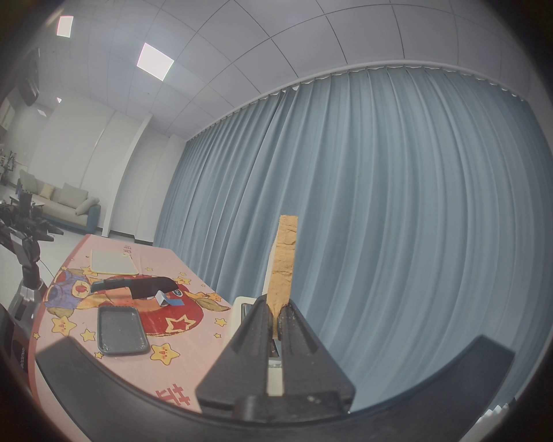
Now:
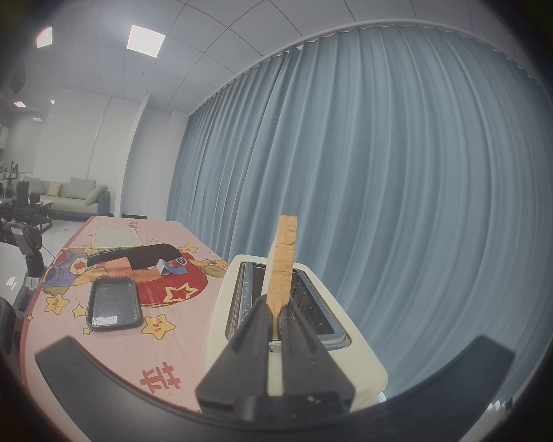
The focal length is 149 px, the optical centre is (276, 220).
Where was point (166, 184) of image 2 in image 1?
[158, 205]
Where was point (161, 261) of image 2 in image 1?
[160, 292]
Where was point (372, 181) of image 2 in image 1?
[355, 221]
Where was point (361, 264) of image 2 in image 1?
[345, 298]
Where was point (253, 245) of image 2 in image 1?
[242, 278]
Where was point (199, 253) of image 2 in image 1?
[193, 285]
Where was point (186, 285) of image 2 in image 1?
[184, 317]
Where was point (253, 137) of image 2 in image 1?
[248, 172]
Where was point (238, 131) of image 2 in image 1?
[233, 165]
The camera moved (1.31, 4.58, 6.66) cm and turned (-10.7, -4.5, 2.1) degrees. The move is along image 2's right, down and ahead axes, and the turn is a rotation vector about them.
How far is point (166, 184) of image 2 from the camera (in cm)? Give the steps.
Same point in image 1: (158, 205)
Lens distortion: too large to triangulate
Depth by eye ≈ 316.6 cm
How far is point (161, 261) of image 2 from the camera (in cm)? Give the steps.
Same point in image 1: (160, 292)
Lens distortion: too large to triangulate
Depth by eye ≈ 36.2 cm
